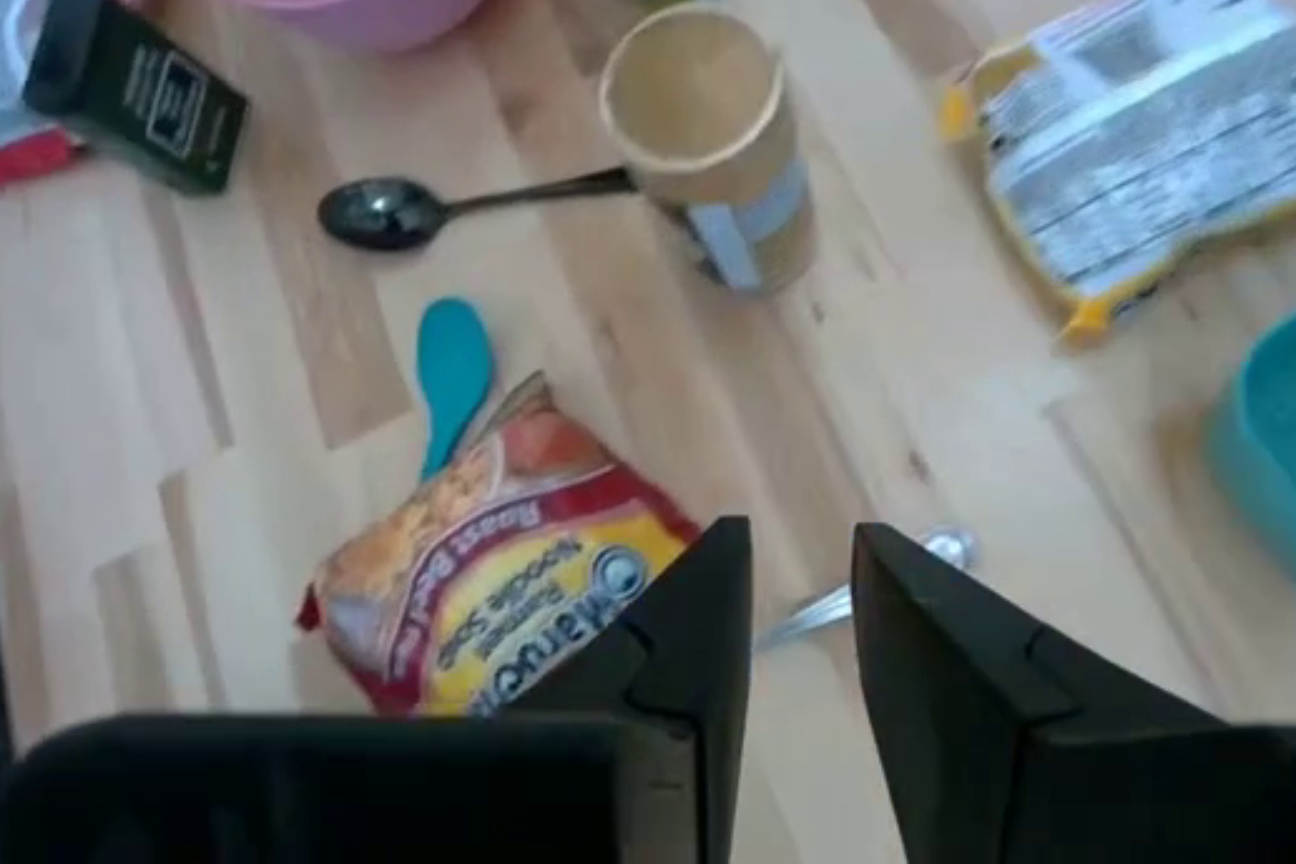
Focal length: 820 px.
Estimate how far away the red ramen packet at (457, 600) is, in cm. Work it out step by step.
Physical size ≈ 12.8 cm
Opposite edges: (363, 686), (617, 458)
Size in the image = sqrt((617 - 363)^2 + (686 - 458)^2) = 341 px
Depth = focal length * physical size / size in the image = 820 * 12.8 / 341 = 30.8 cm
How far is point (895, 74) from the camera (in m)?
0.355
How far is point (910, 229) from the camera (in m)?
0.339
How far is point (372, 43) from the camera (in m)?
0.373
